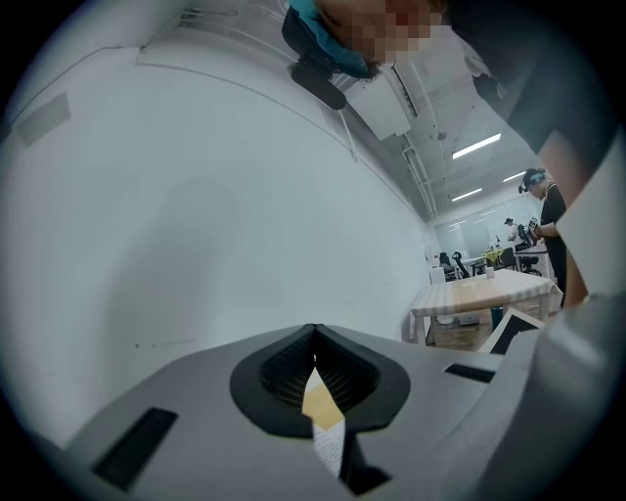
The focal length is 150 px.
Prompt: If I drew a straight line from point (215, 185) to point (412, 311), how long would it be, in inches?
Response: That's roughly 51.0 in.

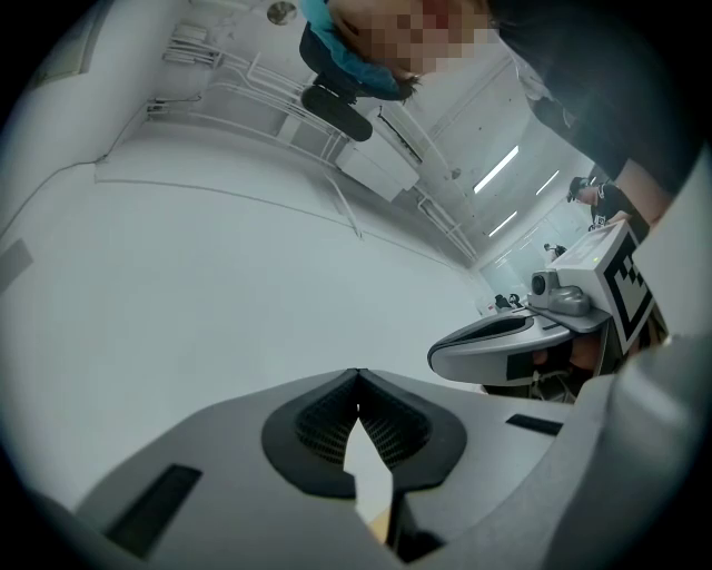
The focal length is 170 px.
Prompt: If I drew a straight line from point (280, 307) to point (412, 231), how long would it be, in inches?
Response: That's roughly 105.7 in.

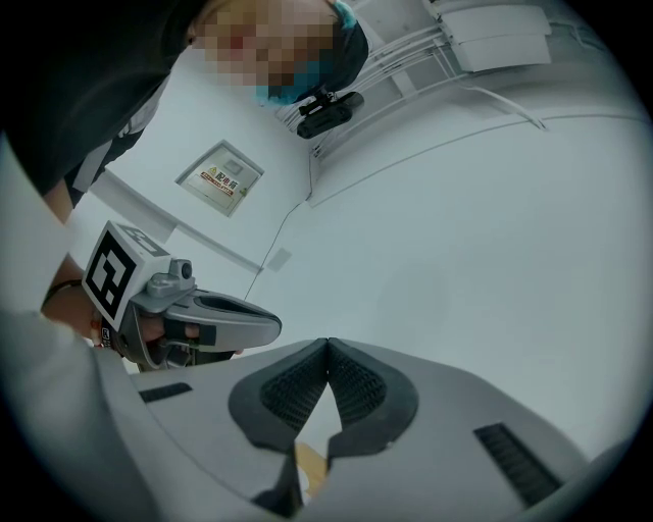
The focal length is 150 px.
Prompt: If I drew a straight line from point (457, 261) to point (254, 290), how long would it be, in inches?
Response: That's roughly 45.2 in.

